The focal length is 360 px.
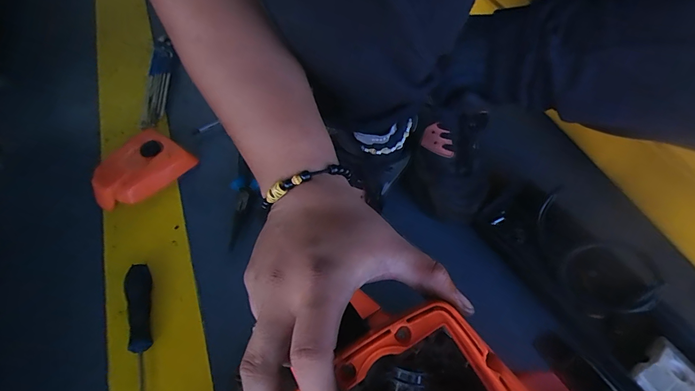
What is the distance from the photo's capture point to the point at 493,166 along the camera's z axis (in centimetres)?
46.9

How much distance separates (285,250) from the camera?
0.21 metres

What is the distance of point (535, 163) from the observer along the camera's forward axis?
47.8 centimetres

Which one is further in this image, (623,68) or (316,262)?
(623,68)

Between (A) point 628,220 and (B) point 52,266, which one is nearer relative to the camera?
(A) point 628,220

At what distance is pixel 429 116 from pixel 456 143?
47 mm

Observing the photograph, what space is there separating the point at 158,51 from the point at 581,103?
0.63 metres

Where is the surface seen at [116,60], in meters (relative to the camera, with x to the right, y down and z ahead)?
(-0.425, -0.250, 0.669)

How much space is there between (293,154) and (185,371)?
0.958 feet

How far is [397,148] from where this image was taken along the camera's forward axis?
0.42 m

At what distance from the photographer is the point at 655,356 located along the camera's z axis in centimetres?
36.7

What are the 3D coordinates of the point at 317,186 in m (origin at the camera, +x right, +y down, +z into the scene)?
(-0.020, -0.006, 0.245)

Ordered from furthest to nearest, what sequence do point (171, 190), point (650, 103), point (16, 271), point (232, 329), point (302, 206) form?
point (16, 271), point (171, 190), point (232, 329), point (650, 103), point (302, 206)

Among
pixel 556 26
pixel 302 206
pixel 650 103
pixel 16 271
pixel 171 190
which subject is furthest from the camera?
pixel 16 271

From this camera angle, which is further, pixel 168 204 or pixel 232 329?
pixel 168 204

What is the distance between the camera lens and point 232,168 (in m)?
0.51

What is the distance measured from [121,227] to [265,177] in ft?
0.95

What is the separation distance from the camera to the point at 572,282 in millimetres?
425

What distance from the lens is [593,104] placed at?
1.015 ft

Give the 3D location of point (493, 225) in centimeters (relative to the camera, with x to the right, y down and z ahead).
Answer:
(18.9, 3.9, 46.9)

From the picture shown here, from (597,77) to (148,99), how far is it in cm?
59.2

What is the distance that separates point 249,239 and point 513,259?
325 millimetres

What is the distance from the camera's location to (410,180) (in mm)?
461
